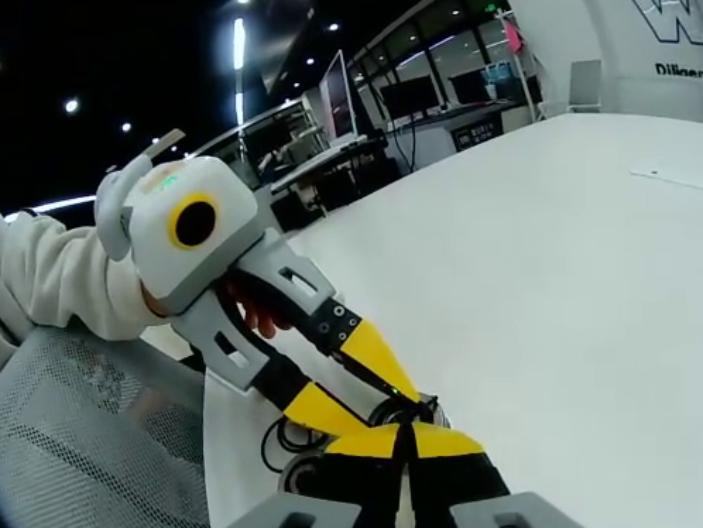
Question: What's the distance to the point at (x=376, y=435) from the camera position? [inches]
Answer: approximately 3.6 inches

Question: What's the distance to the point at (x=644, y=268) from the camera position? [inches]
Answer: approximately 5.5 inches

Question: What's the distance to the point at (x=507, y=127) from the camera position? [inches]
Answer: approximately 76.5 inches

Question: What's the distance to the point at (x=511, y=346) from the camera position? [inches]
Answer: approximately 6.1 inches

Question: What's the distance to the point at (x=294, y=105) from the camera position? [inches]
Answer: approximately 177.0 inches

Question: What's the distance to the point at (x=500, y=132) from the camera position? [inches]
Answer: approximately 77.1 inches

